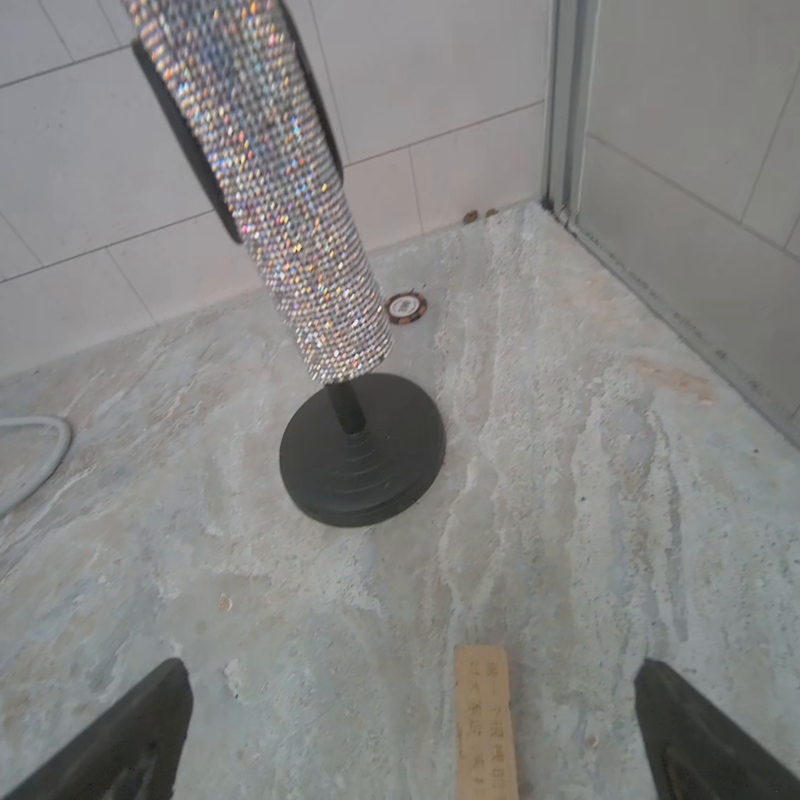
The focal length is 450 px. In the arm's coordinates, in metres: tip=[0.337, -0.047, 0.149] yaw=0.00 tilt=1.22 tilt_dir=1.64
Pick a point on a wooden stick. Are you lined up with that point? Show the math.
Wooden stick: at (483, 719)
Going straight down, the gripper lands at: (476, 768)
Error right in the image ≈ 0.005 m
Error up in the image ≈ 0.016 m
Image right, in the arm's axes = (cos(yaw), sin(yaw)) = (cos(0.00), sin(0.00)) = (1.000, 0.000)
Image up, in the arm's axes = (-sin(yaw), cos(yaw)) = (0.000, 1.000)
Move = error right · image right + error up · image up = 0.005 · (1.000, 0.000) + 0.016 · (0.000, 1.000) = (0.005, 0.016) m
Target = tip + move = (0.337, -0.047) + (0.005, 0.016) = (0.342, -0.031) m
Distance to move = √(0.005² + 0.016²) = 0.017 m
Lined up (within 0.02 m)? 0.017 < 0.02, so yes
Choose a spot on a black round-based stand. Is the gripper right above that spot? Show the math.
Black round-based stand: at (363, 449)
Going straight down, the gripper lands at: (476, 768)
Error right in the image ≈ -0.056 m
Error up in the image ≈ 0.153 m
Image right, in the arm's axes = (cos(yaw), sin(yaw)) = (cos(0.00), sin(0.00)) = (1.000, 0.000)
Image up, in the arm's axes = (-sin(yaw), cos(yaw)) = (0.000, 1.000)
Move = error right · image right + error up · image up = -0.056 · (1.000, 0.000) + 0.153 · (0.000, 1.000) = (-0.056, 0.153) m
Target = tip + move = (0.337, -0.047) + (-0.056, 0.153) = (0.281, 0.106) m
Distance to move = √((-0.056)² + 0.153²) = 0.163 m
Lined up (within 0.02 m)? 0.163 ≥ 0.02, so no
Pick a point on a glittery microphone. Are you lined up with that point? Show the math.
Glittery microphone: at (275, 172)
Going straight down, the gripper lands at: (476, 768)
Error right in the image ≈ -0.030 m
Error up in the image ≈ 0.111 m
Image right, in the arm's axes = (cos(yaw), sin(yaw)) = (cos(0.00), sin(0.00)) = (1.000, 0.000)
Image up, in the arm's axes = (-sin(yaw), cos(yaw)) = (0.000, 1.000)
Move = error right · image right + error up · image up = -0.030 · (1.000, 0.000) + 0.111 · (0.000, 1.000) = (-0.030, 0.111) m
Target = tip + move = (0.337, -0.047) + (-0.030, 0.111) = (0.307, 0.064) m
Distance to move = √((-0.030)² + 0.111²) = 0.115 m
Lined up (within 0.02 m)? 0.115 ≥ 0.02, so no
